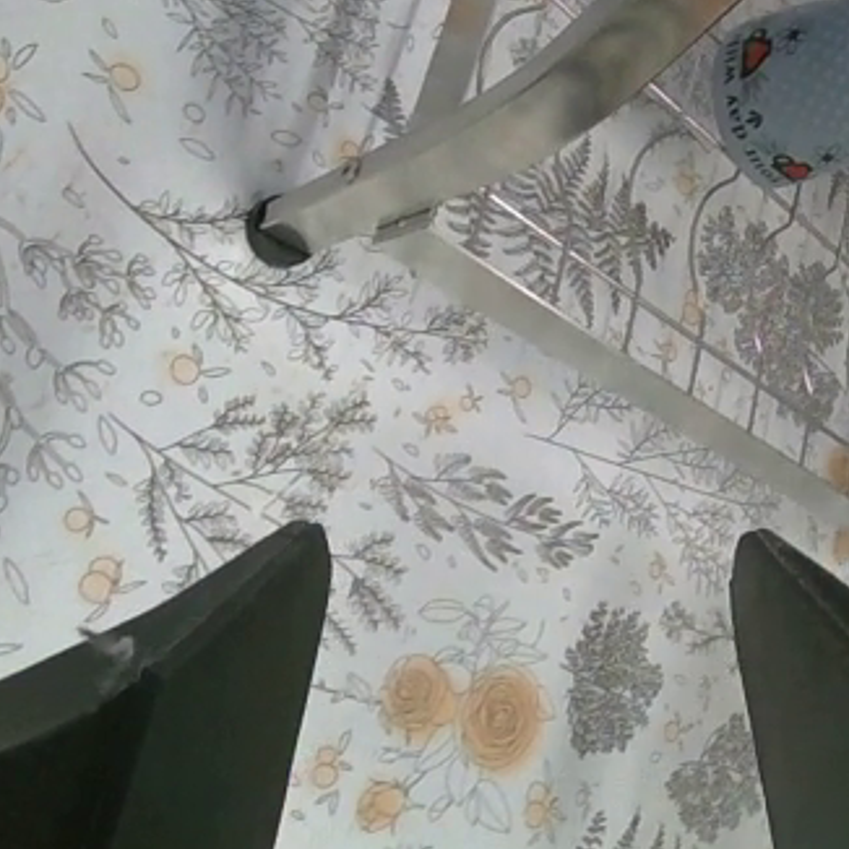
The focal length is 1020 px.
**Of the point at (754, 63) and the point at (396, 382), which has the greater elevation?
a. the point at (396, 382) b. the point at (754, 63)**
b

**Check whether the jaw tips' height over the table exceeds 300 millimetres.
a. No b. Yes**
a

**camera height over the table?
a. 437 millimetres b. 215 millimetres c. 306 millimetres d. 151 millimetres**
c

